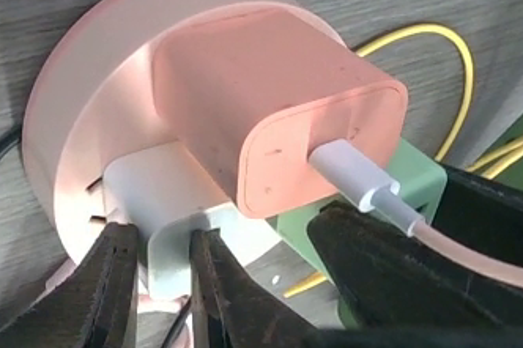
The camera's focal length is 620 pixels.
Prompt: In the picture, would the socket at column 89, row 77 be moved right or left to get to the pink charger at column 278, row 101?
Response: right

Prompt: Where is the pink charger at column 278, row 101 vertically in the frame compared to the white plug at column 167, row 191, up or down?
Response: up

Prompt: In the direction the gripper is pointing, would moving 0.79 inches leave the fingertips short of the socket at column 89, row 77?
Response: Yes

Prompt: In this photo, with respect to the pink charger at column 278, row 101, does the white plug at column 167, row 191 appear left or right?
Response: left

